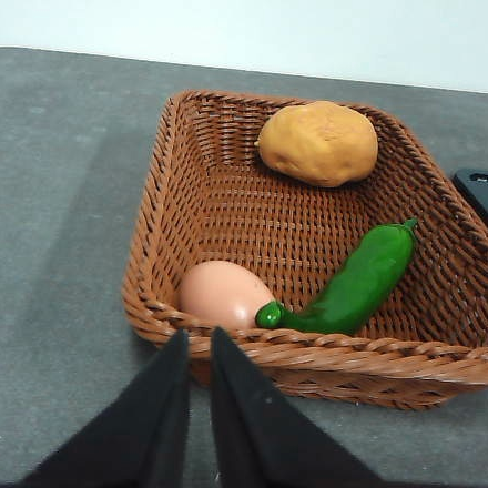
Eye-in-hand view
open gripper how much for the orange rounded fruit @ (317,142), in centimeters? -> 6.5
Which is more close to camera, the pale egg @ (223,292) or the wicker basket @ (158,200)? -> pale egg
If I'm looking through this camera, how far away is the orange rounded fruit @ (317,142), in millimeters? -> 378
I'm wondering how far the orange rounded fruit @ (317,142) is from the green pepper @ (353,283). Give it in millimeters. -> 138
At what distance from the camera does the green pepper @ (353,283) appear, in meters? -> 0.278
